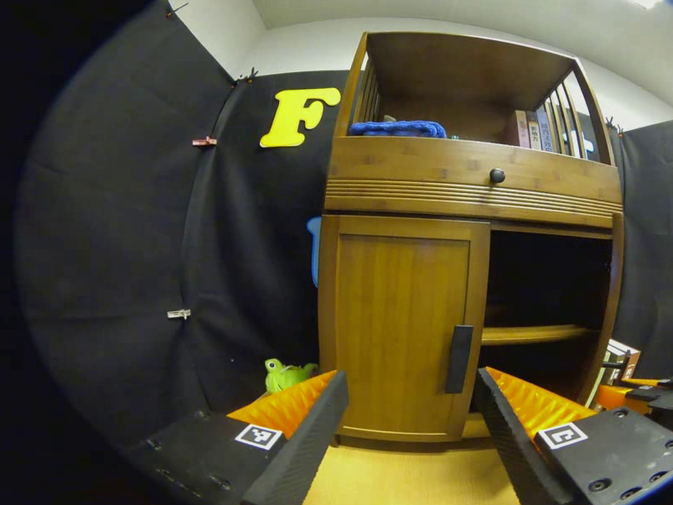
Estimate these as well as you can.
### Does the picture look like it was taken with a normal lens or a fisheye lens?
A fisheye lens, with dark curved corners

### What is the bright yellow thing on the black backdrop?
It is a yellow cutout of the letter F.

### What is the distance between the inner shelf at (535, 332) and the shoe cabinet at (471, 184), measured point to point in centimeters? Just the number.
34.4

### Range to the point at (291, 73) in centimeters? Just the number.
104.2

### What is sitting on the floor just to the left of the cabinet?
A green frog toy

